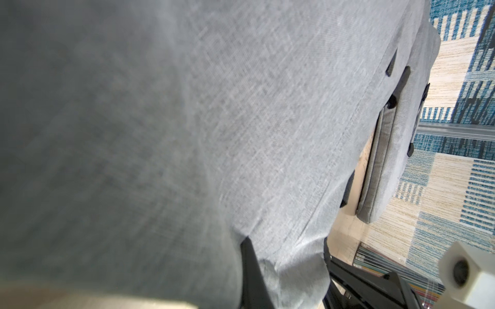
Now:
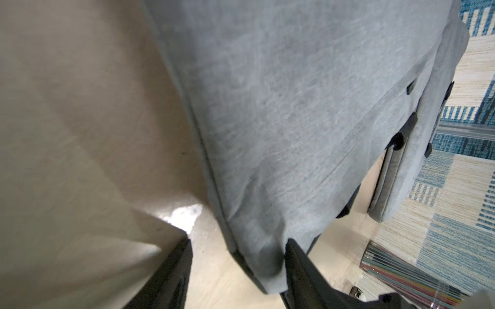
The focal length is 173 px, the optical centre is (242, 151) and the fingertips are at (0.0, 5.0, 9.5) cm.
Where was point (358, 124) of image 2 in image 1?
[344, 129]
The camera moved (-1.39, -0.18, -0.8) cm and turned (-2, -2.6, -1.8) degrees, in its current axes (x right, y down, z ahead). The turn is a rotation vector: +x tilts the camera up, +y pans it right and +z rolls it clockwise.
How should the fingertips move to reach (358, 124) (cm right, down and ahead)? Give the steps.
Same point in image 1: (344, 129)
Lens distortion: small
Without the rotation = (344, 129) rotated by (2, 2.6, 1.8) degrees = (356, 126)
Shift in x = 356 − 358 = -2 px, too small to triangulate
Depth by eye ≈ 13.0 cm
Right of the camera = (x − centre x) × depth ÷ focal length = (358 − 242) × 13.0 ÷ 173 = 8.7 cm
Down from the camera = (y − centre y) × depth ÷ focal length = (124 − 151) × 13.0 ÷ 173 = -2.0 cm
From the fingertips = (right, down, depth) − fingertips = (8.7, -2.0, 13.0) − (0.0, 5.0, 9.5) = (8.7, -7.0, 3.5) cm
Between the fingers? no
